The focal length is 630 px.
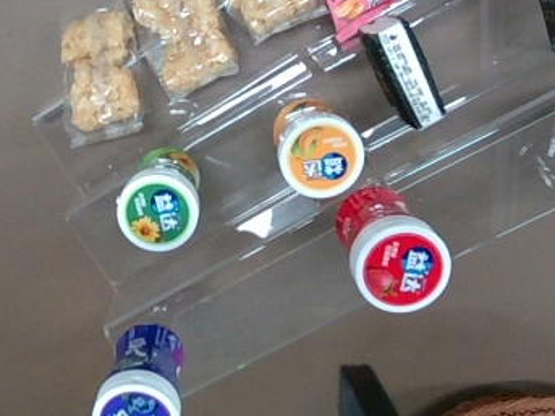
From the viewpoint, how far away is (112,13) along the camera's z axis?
50.7cm

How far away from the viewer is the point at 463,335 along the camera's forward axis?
0.648 m

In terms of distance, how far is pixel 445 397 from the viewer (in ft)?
2.194

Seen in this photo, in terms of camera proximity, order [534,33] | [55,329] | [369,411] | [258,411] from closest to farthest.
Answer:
[369,411], [534,33], [55,329], [258,411]

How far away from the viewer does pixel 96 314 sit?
618 millimetres

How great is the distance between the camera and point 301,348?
25.36 inches

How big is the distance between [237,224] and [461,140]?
0.716 feet

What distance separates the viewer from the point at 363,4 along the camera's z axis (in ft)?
1.573

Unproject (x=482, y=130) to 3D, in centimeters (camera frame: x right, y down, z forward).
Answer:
(18.2, -7.1, 57.9)

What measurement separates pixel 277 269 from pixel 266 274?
1.2 centimetres

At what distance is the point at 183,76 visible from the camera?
1.629ft

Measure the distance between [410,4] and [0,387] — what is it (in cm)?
55.2

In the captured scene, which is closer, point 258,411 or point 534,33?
point 534,33

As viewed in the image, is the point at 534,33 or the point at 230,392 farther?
the point at 230,392

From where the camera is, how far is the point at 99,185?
0.575 meters

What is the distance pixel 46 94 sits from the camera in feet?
1.793

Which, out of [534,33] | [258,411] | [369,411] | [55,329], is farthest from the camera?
[258,411]

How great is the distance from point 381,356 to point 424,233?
32.0 cm

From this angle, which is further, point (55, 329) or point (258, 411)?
point (258, 411)

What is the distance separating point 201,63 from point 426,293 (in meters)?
0.248

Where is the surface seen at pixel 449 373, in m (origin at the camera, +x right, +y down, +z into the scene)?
(0.169, 0.163, 0.660)

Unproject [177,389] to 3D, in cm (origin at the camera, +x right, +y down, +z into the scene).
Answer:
(-6.6, 11.8, 41.1)

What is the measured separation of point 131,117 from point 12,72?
0.137 metres
